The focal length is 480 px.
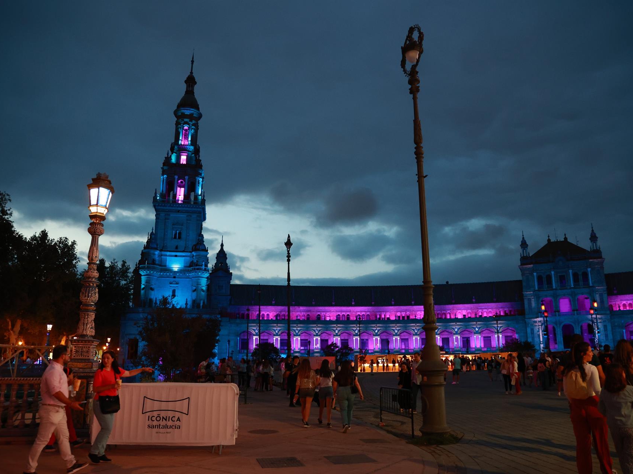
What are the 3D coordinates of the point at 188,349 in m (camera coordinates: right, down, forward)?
(-10.69, 9.47, 40.71)

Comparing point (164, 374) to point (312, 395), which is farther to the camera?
point (164, 374)

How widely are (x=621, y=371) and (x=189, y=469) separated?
687cm

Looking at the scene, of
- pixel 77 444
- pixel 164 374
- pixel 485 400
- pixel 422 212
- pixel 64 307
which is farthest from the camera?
pixel 64 307

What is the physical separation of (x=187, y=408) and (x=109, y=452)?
1681 millimetres

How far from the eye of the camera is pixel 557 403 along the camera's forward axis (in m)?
18.3

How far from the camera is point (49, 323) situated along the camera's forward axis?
48.7 m

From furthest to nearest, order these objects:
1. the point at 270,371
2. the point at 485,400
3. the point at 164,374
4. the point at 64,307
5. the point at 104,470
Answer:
1. the point at 64,307
2. the point at 164,374
3. the point at 270,371
4. the point at 485,400
5. the point at 104,470

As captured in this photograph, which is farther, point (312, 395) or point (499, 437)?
point (312, 395)

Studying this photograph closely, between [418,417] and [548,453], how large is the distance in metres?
6.39

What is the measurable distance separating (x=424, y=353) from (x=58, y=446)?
7824 mm

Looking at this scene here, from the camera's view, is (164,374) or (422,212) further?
(164,374)

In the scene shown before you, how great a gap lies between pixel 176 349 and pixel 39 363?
53726 mm

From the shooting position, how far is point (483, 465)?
859 centimetres

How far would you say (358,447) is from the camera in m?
10.4

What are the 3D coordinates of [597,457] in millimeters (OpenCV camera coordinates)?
(4376, 3438, 7438)

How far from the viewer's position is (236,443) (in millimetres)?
10757

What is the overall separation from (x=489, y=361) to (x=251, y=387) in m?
21.7

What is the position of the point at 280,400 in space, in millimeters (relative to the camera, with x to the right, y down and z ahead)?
(-1723, 7946, 23531)

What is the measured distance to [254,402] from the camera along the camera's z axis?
862 inches

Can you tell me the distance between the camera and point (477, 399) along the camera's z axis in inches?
858

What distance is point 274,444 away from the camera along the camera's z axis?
34.9ft

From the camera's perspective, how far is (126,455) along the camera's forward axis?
9215mm
